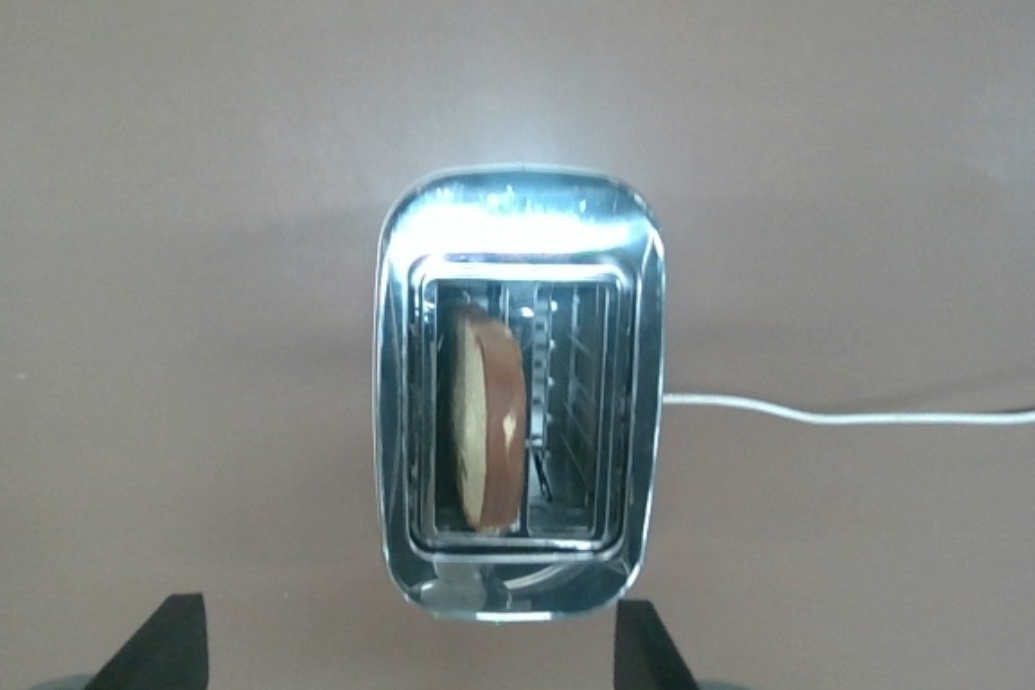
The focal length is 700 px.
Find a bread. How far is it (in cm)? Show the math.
Pixel: (486, 428)
Edges: (488, 317), (488, 530)
Apparent span = 530 - 317 = 213 px
True span ≈ 10.5 cm
Depth = focal length * true span / apparent span = 700 * 10.5 / 213 = 34.5 cm
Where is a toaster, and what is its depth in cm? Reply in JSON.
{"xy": [502, 583], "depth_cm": 38.5}
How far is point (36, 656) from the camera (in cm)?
59.3
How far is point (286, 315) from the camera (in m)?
0.542
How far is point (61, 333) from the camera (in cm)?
54.5
